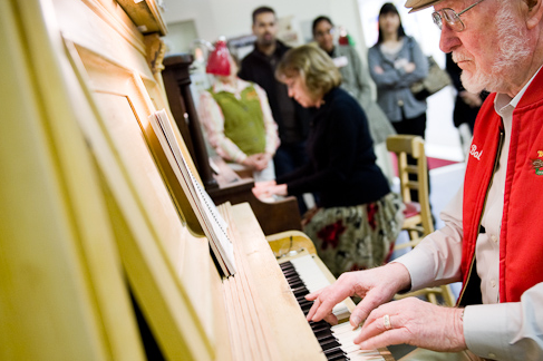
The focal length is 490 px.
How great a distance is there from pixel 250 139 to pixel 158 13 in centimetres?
279

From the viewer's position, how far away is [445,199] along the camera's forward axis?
17.4 ft

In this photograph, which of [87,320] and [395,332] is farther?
[395,332]

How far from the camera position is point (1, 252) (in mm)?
556

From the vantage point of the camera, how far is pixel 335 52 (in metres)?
5.49

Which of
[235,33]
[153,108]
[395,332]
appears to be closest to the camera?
[395,332]

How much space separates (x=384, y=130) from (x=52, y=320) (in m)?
5.01

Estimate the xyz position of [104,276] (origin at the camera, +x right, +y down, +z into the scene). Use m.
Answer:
(-0.19, 0.11, 0.55)

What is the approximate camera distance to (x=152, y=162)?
1.10 metres

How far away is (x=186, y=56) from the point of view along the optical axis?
7.41ft

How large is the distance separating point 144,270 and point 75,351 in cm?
12

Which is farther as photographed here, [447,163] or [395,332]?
[447,163]

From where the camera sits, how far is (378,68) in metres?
5.29

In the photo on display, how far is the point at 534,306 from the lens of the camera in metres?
0.98

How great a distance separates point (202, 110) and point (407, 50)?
238cm

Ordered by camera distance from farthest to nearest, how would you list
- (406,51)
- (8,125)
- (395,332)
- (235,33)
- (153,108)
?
(235,33), (406,51), (153,108), (395,332), (8,125)

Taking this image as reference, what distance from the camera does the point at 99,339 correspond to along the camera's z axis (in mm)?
549

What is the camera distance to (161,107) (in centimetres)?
172

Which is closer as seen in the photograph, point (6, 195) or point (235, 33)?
point (6, 195)

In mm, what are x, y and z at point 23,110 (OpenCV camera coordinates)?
(-263, -74, 532)

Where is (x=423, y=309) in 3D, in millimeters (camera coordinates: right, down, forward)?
(340, 289, 1072)

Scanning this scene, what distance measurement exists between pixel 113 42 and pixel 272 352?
2.48ft

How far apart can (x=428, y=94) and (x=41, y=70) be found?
5071mm
